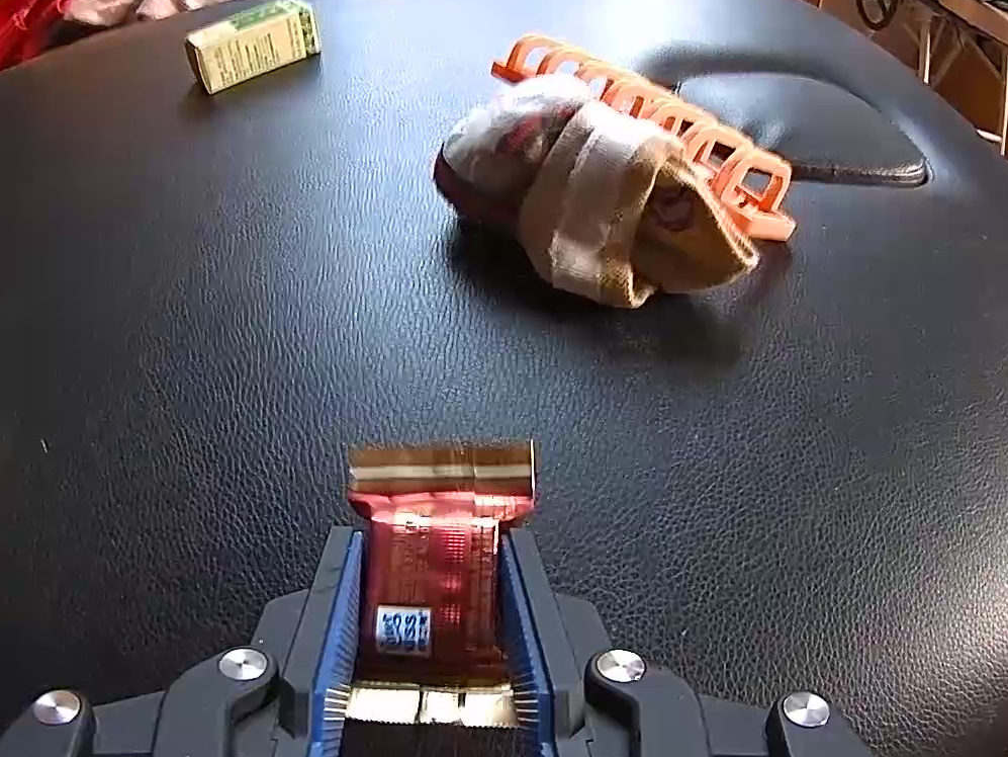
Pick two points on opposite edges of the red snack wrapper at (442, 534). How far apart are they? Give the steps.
True size ~ 4.2 cm
Edges: (440, 444), (447, 676)
Size in the image = sqrt((447 - 440)**2 + (676 - 444)**2) = 232 px
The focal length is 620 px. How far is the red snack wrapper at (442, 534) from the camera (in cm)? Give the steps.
Depth = focal length * true size / size in the image = 620 * 4.2 / 232 = 11.2 cm
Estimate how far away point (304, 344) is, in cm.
18.2
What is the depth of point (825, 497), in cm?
13.8
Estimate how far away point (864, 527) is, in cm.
13.1
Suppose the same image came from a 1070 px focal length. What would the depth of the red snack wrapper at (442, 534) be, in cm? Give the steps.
Depth = focal length * true size / size in the image = 1070 * 4.2 / 232 = 19.4 cm
